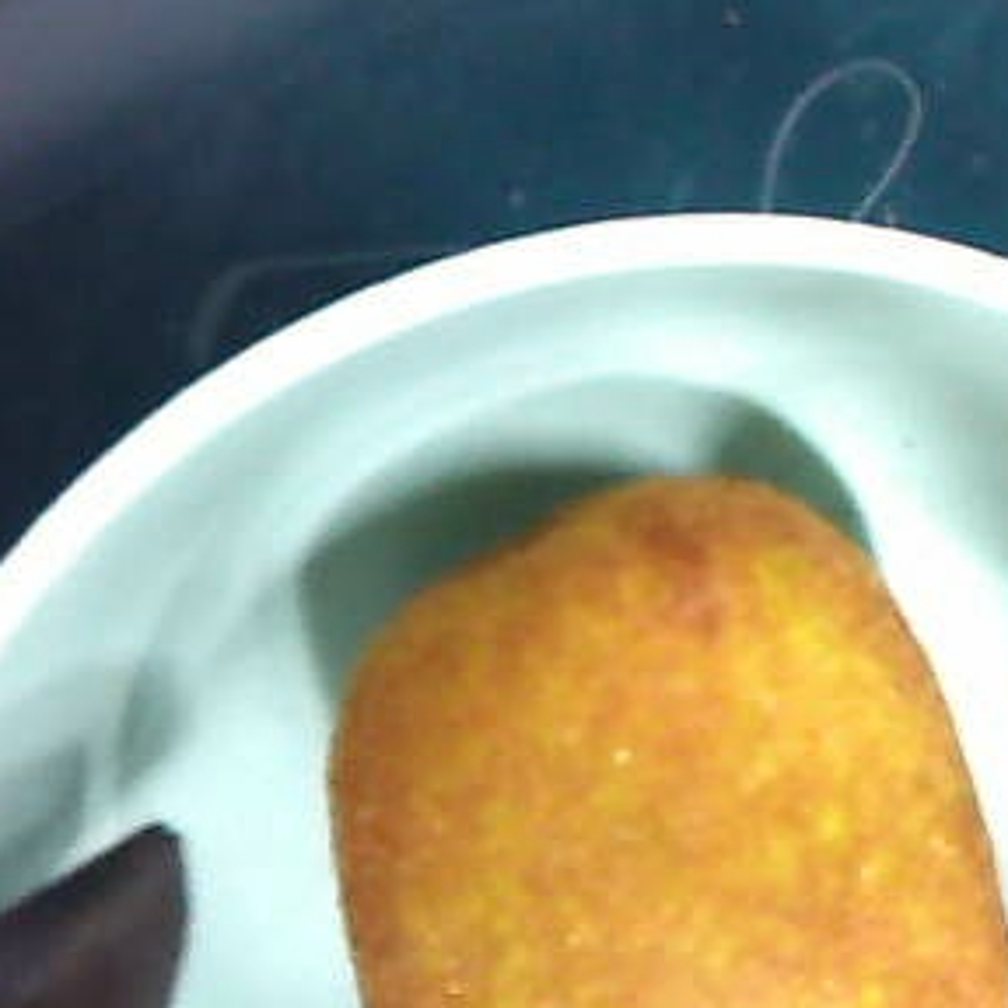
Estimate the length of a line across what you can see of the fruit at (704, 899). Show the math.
Real span ≈ 5.3 cm
Edges: (357, 975), (989, 837)
Span in the image = √((989 - 357)² + (975 - 837)²) = 647 px
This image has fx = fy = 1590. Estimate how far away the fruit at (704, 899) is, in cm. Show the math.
Depth = focal length · real span / span in the image = 1590 · 5.3 / 647 = 13.0 cm
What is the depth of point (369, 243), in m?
0.16
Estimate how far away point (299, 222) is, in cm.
16.1
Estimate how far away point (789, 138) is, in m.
0.17
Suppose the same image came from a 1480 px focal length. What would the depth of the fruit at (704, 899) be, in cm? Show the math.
Depth = focal length · real span / span in the image = 1480 · 5.3 / 647 = 12.1 cm
